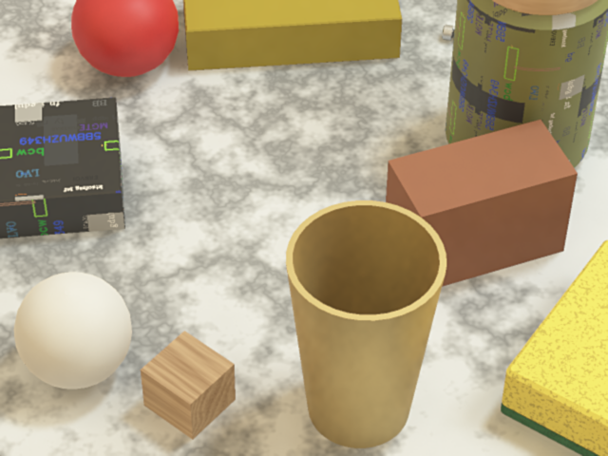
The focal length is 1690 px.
<question>depth of the surface at x=144, y=22
Report lengths in cm. Round it.</question>
<answer>95</answer>
<question>how far the cup at x=359, y=350 from the ball at x=72, y=330
Report lengths in cm. Round it.</question>
<answer>14</answer>
<question>What's the distance between the surface at x=330, y=79 and the block at x=489, y=198 (cm)? Round it.</question>
<answer>18</answer>
<question>Camera-to-block at x=489, y=198 range (cm)? Round it.</question>
<answer>84</answer>
